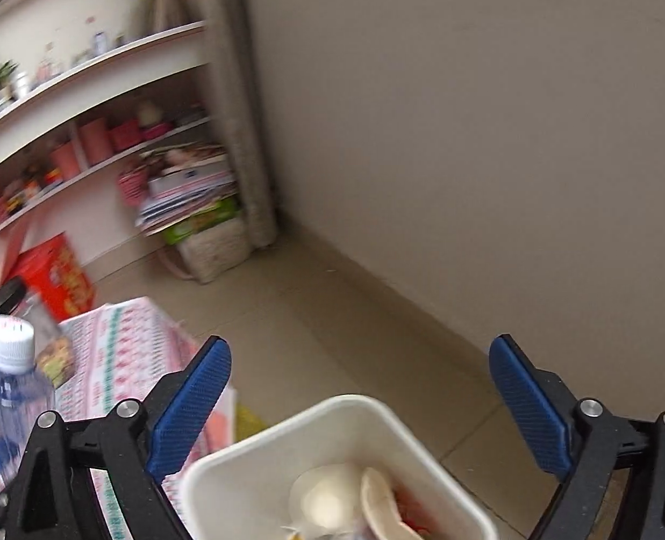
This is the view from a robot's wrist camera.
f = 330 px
Which is farther from the spot the photo was taken from, the trash bin at pixel (255, 479) or point (285, 509)?
Point (285, 509)
I need to know if point (191, 497) is closer than 100 mm to the camera. Write 1 for yes and 0 for no.
0
If I'm looking through this camera, how far away is point (419, 297)?
619 mm
which one is more distant point (479, 294) or point (163, 404)
Point (479, 294)
Of the two, point (97, 91) and point (466, 84), which one is farther back?
Point (97, 91)
What's the 3D distance point (191, 497) to point (285, 509)?
180 mm
